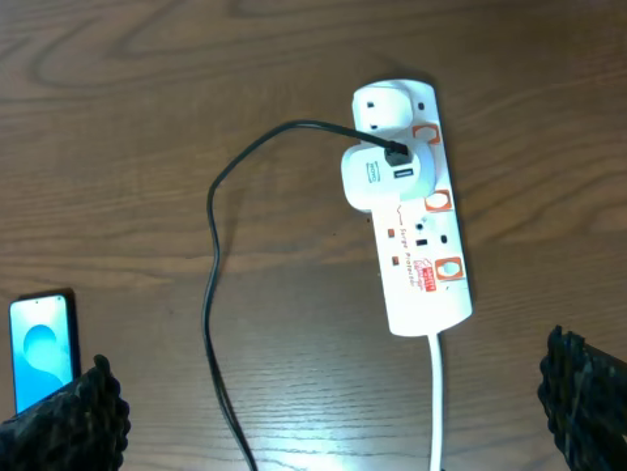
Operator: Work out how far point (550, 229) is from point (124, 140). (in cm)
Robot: 40.2
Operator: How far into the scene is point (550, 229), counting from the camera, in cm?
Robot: 33.4
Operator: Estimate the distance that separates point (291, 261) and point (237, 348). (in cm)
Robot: 9.5
